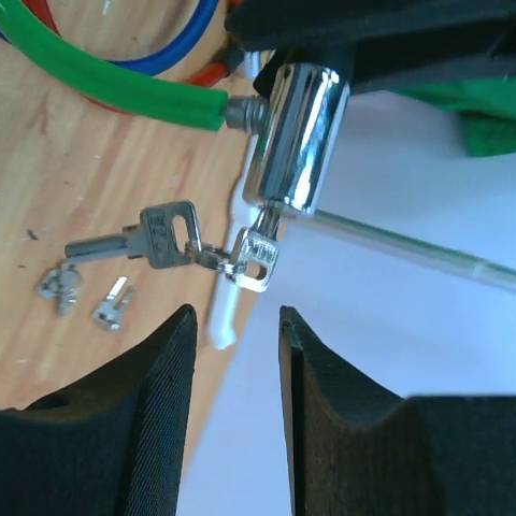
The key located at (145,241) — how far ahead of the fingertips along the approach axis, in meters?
0.006m
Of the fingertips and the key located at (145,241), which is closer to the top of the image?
the key located at (145,241)
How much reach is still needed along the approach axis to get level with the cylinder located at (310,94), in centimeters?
3.3cm
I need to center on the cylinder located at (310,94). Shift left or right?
right
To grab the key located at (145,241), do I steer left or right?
left
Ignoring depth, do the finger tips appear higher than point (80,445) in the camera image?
yes
